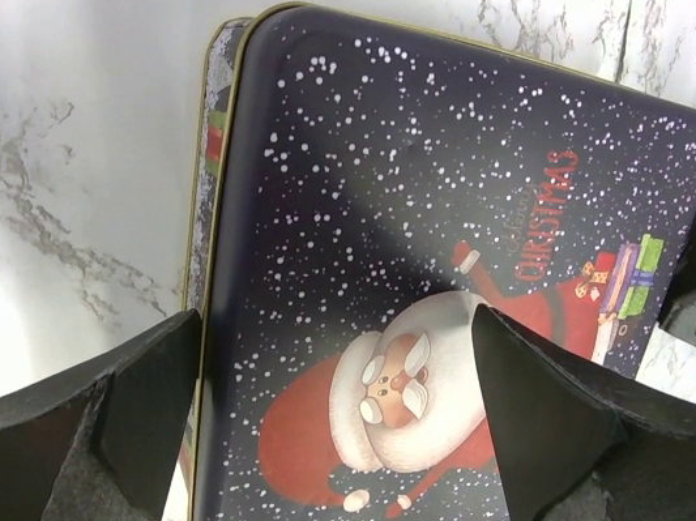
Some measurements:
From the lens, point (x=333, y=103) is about 11.5 centimeters away.
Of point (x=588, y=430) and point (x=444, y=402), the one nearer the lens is point (x=588, y=430).
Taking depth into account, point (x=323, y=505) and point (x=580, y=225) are 12.1 centimeters apart.
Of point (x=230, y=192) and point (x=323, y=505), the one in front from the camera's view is point (x=230, y=192).
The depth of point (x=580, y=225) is 16.1 centimeters.
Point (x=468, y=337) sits 16.0 centimeters from the camera.
